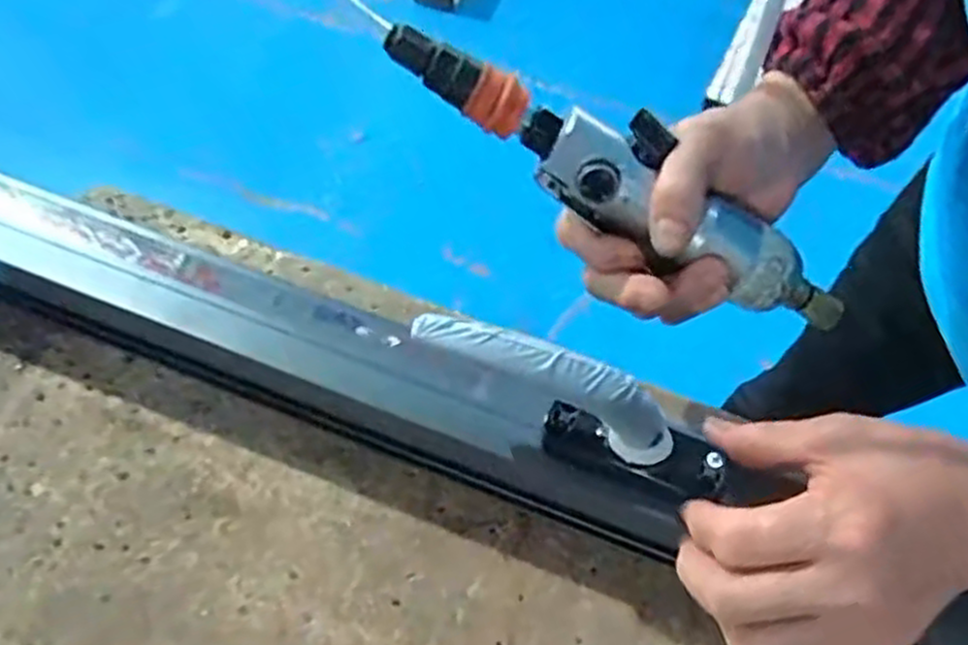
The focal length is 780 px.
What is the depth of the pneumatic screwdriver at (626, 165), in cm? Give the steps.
Edges: (389, 30), (837, 321)
Real size across the line of sight ~ 25.5 cm
Apparent size = sqrt((837 - 389)**2 + (321 - 30)**2) = 534 px
Distance = focal length * real size / apparent size = 780 * 25.5 / 534 = 37.2 cm
